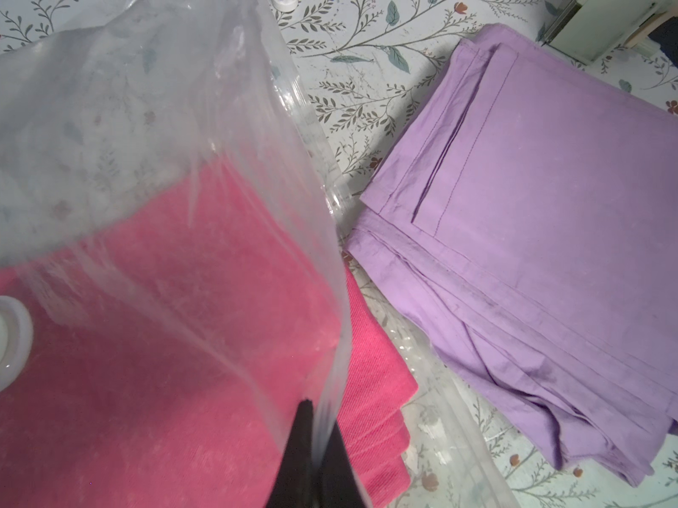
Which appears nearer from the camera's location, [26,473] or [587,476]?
[26,473]

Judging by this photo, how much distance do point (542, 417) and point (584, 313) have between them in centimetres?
7.7

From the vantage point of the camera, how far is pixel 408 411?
0.722ft

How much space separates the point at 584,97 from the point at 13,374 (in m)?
0.48

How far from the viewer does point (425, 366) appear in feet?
0.75

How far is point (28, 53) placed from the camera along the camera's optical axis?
9.43 inches

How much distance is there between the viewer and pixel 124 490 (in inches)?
6.25

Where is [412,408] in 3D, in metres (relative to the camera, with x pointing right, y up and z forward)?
(0.053, -0.109, 0.221)

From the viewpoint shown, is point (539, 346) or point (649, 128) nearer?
point (539, 346)

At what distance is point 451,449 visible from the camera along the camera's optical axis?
0.717ft

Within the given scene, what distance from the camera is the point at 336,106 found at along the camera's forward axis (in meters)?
0.27

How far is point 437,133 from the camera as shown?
0.24 meters

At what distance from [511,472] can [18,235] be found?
419 mm

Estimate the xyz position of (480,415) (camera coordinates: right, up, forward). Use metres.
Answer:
(0.105, -0.114, 0.227)

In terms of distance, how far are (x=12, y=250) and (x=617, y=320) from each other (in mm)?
463

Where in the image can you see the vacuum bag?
(104, 111)

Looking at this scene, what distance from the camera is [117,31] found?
0.845ft

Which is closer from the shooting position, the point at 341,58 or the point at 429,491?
the point at 429,491
